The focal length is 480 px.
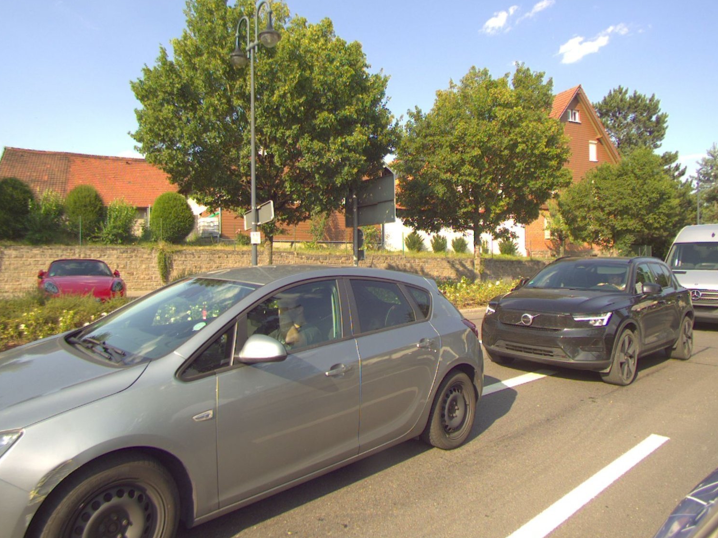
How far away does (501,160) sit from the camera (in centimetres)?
2195

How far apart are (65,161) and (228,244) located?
23461 millimetres

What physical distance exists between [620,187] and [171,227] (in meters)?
21.3

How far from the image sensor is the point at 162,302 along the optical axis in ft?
11.7

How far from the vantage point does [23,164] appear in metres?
35.8

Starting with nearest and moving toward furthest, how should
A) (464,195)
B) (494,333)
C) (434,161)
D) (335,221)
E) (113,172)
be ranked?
(494,333), (434,161), (464,195), (335,221), (113,172)

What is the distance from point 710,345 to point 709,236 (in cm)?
456

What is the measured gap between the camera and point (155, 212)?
2159 cm

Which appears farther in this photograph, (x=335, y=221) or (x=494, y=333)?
(x=335, y=221)

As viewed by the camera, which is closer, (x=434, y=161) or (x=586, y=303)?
(x=586, y=303)

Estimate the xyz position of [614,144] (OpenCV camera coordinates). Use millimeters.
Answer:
(19901, -9456, 39056)

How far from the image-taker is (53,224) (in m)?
19.9

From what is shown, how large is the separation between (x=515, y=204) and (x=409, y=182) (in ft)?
15.5

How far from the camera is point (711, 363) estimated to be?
769cm

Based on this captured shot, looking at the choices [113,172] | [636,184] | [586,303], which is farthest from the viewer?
[113,172]

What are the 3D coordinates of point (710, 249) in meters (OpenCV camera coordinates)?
(10.88, -0.60, 15.81)

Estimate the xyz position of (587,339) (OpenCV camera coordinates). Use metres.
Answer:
(2.74, 0.81, 6.02)

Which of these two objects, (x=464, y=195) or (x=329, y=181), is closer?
(x=329, y=181)

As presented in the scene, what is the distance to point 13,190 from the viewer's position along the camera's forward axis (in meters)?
18.8

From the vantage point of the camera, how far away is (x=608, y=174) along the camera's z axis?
25054 millimetres

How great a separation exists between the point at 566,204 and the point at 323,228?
42.6 ft

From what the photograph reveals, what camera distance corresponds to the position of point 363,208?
15433 mm

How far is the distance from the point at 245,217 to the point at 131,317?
323 inches
